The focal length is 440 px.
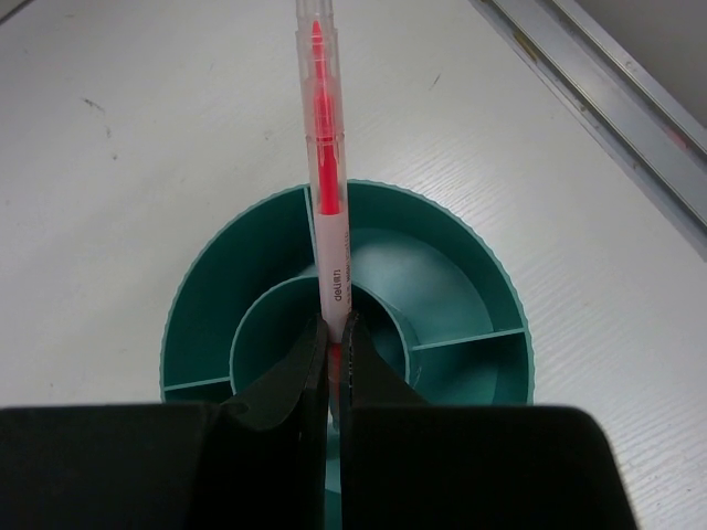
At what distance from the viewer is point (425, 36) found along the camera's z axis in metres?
0.289

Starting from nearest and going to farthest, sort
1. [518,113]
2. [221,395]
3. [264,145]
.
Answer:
[221,395] < [518,113] < [264,145]

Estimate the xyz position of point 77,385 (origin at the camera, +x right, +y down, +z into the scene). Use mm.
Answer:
(-186, 79, 289)

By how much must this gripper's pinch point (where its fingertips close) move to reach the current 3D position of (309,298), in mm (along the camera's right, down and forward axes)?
(-12, -8, 17)

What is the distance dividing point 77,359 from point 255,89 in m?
0.221

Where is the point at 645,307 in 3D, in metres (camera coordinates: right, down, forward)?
(0.160, 0.022, 0.238)

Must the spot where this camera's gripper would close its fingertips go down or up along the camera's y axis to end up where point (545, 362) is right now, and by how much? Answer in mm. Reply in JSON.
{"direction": "down", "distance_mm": 34}

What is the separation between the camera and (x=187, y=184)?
301 millimetres

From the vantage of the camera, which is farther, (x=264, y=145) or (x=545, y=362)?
(x=264, y=145)

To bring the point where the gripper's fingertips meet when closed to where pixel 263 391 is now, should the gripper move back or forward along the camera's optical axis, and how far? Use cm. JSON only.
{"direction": "back", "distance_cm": 6.6}

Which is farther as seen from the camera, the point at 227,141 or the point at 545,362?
the point at 227,141

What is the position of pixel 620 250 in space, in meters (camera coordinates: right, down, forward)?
(0.150, -0.010, 0.246)

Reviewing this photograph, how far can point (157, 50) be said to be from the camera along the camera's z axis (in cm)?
32.5

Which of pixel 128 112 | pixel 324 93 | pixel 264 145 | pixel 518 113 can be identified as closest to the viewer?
pixel 324 93

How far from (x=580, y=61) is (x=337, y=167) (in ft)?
0.843

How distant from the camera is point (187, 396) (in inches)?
7.06

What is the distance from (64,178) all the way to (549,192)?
13.26 inches

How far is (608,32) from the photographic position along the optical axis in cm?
29.7

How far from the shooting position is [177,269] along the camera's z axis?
291mm

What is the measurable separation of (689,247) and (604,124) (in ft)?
0.313

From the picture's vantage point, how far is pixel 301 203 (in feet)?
0.625

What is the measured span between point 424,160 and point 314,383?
21.4cm

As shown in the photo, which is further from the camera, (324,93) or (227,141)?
(227,141)

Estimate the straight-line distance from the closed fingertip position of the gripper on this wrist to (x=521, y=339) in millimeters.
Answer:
68

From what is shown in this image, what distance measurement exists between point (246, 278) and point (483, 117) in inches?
6.98

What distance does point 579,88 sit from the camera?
284 mm

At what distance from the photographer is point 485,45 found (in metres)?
0.281
